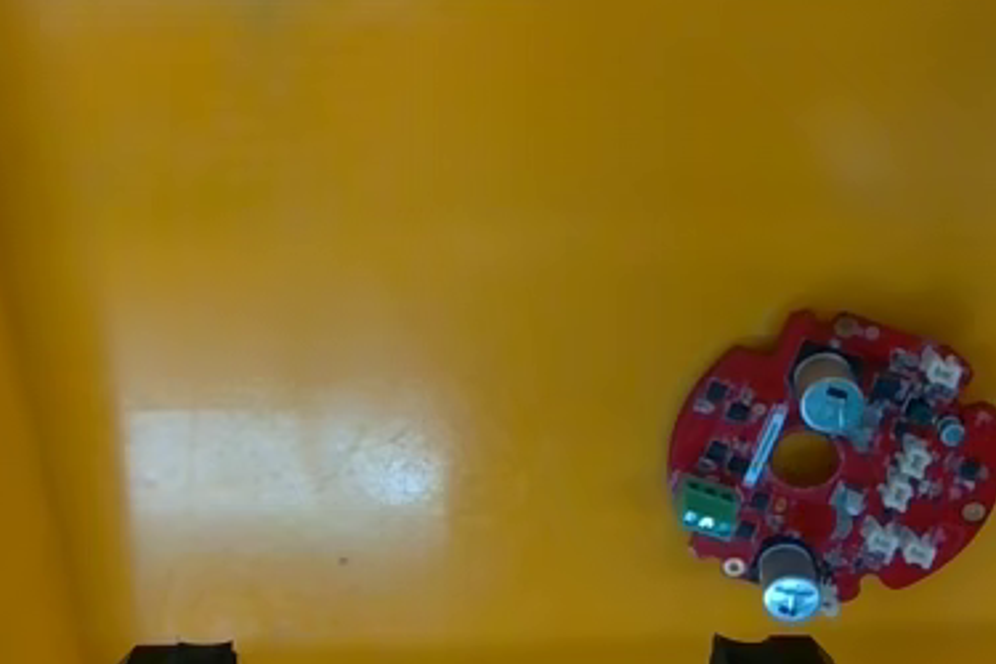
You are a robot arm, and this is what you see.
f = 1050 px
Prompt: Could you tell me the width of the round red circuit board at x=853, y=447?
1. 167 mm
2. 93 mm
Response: 2. 93 mm

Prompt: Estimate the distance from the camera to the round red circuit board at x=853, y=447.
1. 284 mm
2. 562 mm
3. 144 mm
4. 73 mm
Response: 1. 284 mm

